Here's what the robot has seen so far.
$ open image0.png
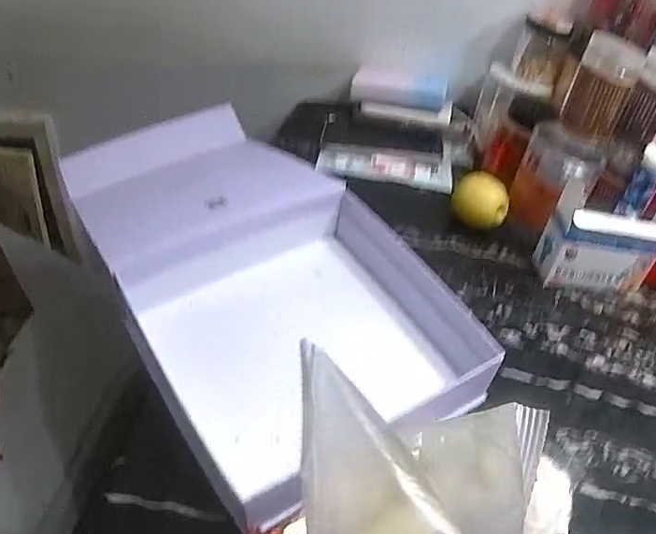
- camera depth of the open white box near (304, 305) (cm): 48.7
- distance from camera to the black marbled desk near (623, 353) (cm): 48.9
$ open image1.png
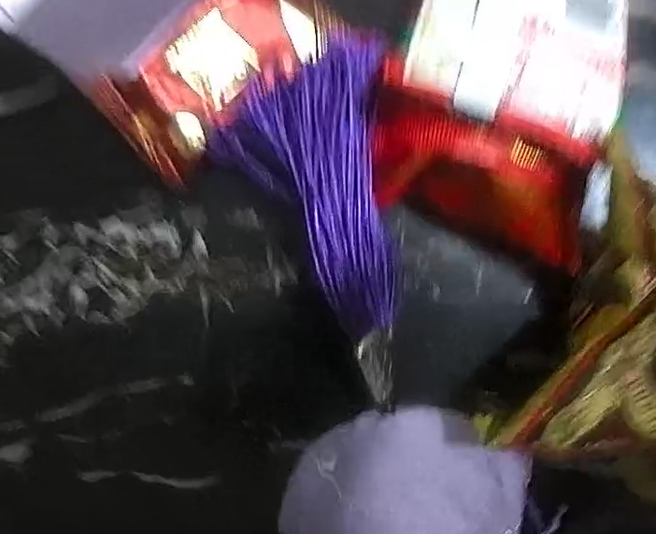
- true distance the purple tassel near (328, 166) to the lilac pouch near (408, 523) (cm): 8.2
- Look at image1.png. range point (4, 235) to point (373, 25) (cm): 12.2
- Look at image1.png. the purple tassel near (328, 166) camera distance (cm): 12.6
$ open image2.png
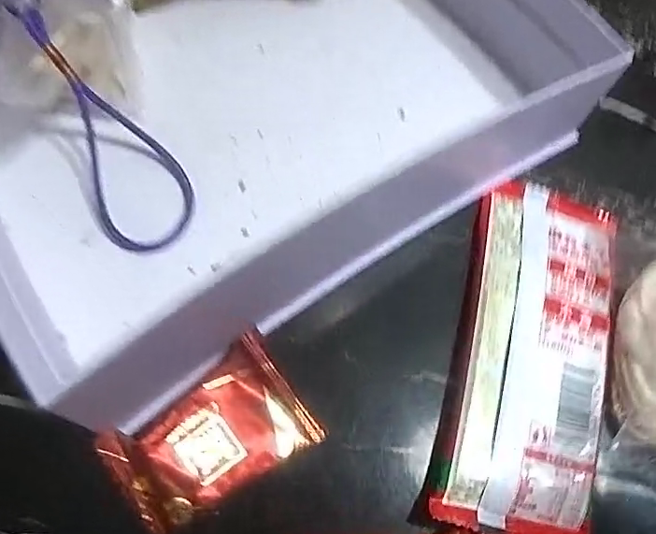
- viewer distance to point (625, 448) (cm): 18.0
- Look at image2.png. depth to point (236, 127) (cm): 21.4
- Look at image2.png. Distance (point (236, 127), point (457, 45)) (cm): 10.4
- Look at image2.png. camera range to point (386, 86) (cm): 22.8
